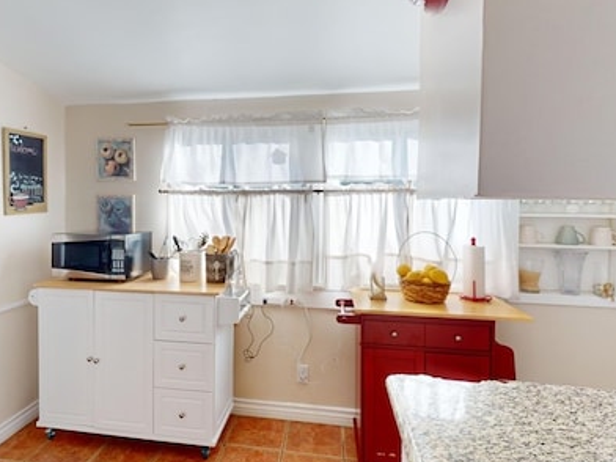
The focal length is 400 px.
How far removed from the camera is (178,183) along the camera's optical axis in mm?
2540

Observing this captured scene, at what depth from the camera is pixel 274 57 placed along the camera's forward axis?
81.4 inches

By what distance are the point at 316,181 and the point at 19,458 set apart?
7.32 feet

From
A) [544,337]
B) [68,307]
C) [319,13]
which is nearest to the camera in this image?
[319,13]

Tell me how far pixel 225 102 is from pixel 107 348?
1.63 m

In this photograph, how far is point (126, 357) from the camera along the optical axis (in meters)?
2.14

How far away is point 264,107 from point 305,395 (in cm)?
183

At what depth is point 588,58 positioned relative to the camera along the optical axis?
407 mm

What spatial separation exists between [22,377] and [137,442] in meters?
0.83

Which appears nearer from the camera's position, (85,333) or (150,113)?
(85,333)

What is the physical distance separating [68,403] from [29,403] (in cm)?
46

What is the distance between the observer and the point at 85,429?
7.13 feet

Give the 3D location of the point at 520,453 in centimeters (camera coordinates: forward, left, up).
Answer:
(84, -39, -42)

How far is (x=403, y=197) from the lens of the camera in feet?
8.15

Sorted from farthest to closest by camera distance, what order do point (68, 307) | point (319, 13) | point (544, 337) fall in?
1. point (544, 337)
2. point (68, 307)
3. point (319, 13)

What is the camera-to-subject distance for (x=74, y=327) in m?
2.14

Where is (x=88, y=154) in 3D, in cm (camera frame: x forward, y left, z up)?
(260, 151, 52)

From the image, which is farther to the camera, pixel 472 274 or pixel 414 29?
pixel 472 274

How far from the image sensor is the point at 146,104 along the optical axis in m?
2.56

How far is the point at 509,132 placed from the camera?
41 centimetres

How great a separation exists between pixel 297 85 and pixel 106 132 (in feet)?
4.38

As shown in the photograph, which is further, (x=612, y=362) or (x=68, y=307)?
(x=612, y=362)

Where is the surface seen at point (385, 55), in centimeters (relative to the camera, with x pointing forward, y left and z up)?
(209, -38, 90)
